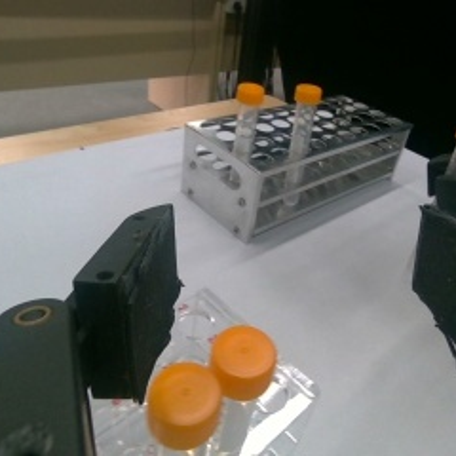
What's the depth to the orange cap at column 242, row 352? 126mm
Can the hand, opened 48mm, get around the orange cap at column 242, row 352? Yes
